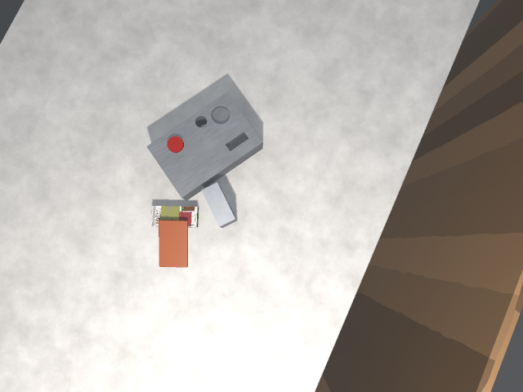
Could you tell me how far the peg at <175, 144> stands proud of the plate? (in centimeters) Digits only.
0.8
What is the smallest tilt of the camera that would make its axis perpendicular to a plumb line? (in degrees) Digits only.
84
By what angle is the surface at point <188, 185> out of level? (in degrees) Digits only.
1
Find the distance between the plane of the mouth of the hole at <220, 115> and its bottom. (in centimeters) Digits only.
1.0
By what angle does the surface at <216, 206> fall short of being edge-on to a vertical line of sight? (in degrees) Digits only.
90
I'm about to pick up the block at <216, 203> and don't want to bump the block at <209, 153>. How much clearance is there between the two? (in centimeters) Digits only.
1.3
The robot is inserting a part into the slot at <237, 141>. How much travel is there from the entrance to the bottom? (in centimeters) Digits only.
2.6
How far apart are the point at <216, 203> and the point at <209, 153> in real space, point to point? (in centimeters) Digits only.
11.4
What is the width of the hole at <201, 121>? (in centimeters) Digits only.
2.6
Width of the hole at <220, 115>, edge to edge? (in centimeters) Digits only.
4.2
